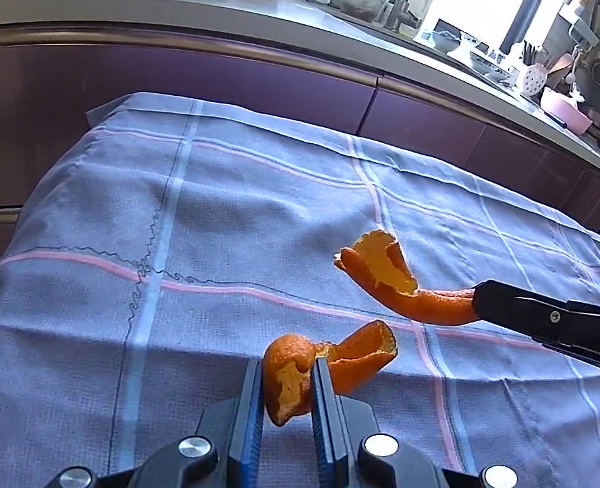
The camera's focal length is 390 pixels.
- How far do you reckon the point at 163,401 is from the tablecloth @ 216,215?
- 13.2 cm
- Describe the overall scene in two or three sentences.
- Two dark grippers are each holding a piece of orange peel above a cloth-covered surface. Behind it is a kitchen with glossy purple cabinets and a counter, with utensils and dishes near a bright window.
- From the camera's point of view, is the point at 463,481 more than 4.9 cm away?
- Yes
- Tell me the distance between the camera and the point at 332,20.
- 74.5 cm
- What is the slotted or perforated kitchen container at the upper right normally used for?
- It is normally used to hold kitchen utensils.
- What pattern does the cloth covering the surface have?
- Crossing pink and light blue stripes
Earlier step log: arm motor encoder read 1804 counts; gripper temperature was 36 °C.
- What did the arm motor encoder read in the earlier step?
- 1804 counts
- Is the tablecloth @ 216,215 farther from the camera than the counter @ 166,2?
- No
